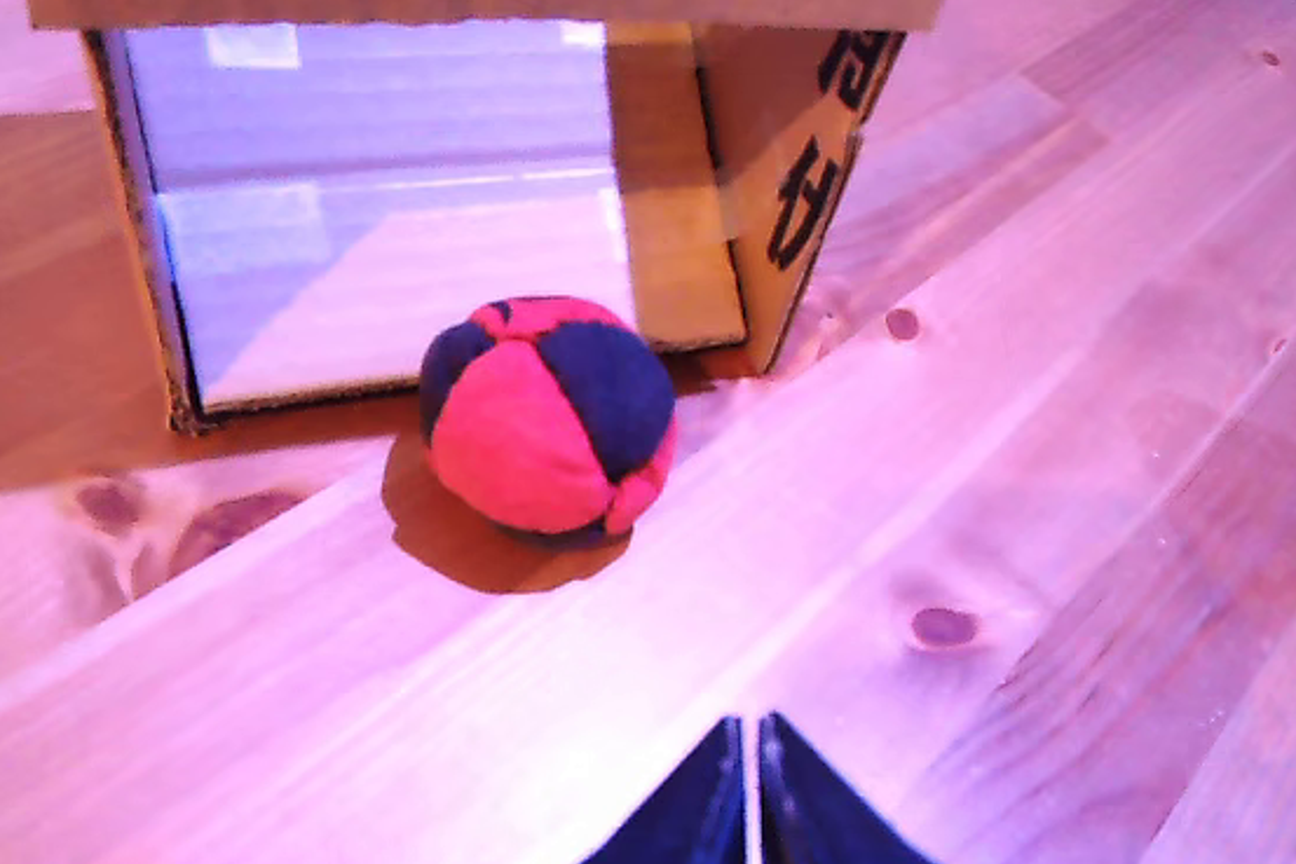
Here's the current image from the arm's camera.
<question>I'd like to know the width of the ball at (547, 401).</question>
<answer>Close to 5.3cm.</answer>
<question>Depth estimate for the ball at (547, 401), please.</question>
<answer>21.2cm or so.</answer>
